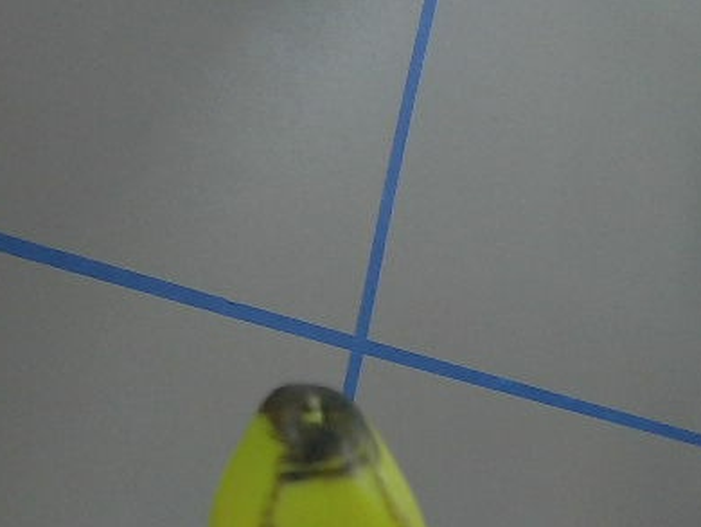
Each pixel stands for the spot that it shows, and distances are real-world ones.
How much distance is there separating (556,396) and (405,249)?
172mm

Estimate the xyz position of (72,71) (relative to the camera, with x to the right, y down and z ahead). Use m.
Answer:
(-0.159, -0.110, 0.465)

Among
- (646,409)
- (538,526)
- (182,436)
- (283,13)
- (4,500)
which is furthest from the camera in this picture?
(646,409)

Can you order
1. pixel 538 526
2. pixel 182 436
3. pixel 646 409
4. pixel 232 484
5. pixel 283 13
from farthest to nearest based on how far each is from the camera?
pixel 646 409
pixel 538 526
pixel 283 13
pixel 182 436
pixel 232 484

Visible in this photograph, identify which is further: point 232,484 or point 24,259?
point 24,259

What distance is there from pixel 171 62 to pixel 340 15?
12.6 cm

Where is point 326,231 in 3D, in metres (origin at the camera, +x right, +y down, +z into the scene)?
(-0.016, -0.021, 0.547)

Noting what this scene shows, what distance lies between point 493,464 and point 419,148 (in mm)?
232

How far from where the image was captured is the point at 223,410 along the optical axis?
50.6 centimetres

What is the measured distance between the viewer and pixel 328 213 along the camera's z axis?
1.799 feet

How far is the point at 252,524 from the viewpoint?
15.6cm

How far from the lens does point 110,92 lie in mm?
476

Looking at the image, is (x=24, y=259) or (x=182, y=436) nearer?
(x=24, y=259)

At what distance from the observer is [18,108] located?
0.449 m

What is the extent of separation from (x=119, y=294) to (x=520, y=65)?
346 millimetres

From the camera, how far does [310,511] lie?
0.154 m

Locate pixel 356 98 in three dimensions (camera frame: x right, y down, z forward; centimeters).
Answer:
(0.4, -11.1, 56.2)

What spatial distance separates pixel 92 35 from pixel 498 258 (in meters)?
0.322

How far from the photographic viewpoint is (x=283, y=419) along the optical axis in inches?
6.57

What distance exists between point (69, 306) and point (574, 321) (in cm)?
38.2

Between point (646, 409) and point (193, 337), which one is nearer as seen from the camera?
point (193, 337)

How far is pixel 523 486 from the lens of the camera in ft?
2.050

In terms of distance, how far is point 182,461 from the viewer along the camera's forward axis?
49.2cm
